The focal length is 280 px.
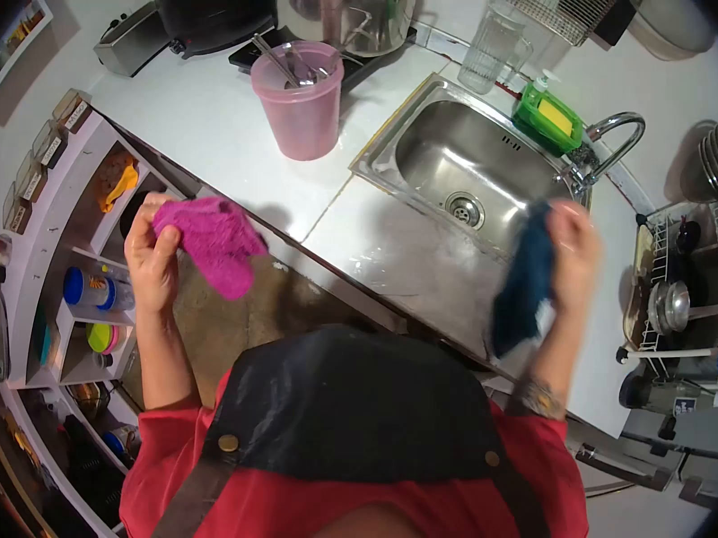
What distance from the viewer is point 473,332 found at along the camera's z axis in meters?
0.398

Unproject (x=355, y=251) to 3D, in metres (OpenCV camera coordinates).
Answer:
(-0.005, -0.026, 0.406)

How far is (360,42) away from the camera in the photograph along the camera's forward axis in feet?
1.377

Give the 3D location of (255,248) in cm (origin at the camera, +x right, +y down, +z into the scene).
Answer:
(-10.7, -2.1, 27.3)

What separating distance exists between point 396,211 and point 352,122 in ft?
0.628

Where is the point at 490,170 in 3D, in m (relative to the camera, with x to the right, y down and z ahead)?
(0.339, -0.256, 0.629)

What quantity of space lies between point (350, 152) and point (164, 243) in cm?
34.4

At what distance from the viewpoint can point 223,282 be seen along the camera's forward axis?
0.266 m

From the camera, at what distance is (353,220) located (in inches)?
16.37

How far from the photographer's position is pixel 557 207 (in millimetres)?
204

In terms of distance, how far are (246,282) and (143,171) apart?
102.0cm

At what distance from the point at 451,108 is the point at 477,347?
1.525ft

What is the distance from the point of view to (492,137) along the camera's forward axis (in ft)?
1.768

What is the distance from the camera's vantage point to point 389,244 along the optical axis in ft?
1.339

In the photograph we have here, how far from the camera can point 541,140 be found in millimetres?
471

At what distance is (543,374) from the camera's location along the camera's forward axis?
0.822 ft

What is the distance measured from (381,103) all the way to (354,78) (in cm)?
7.3
